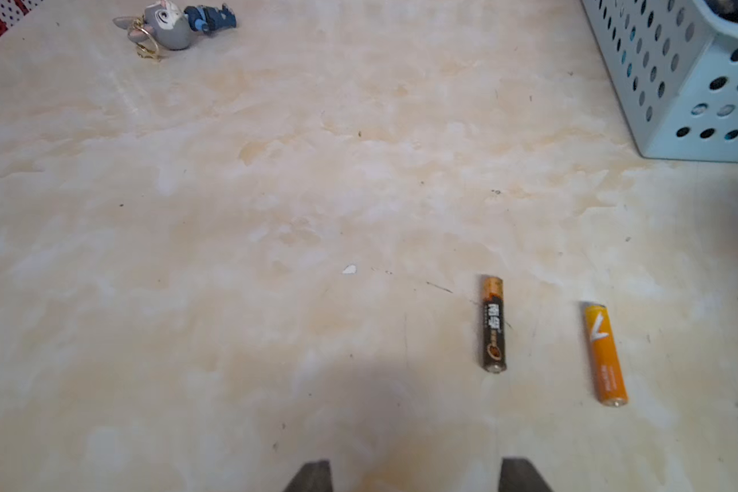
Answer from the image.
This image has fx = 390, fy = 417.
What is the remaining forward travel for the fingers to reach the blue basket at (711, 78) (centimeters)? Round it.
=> 16
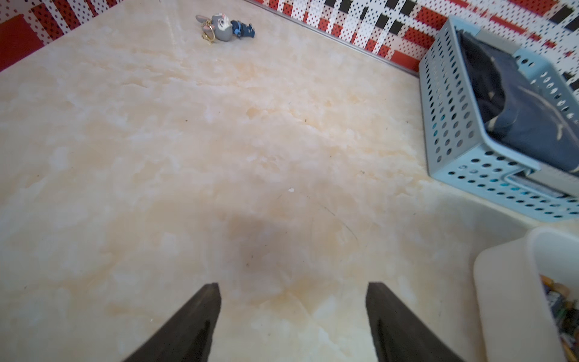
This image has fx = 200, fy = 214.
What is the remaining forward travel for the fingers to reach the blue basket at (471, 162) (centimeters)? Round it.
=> 16
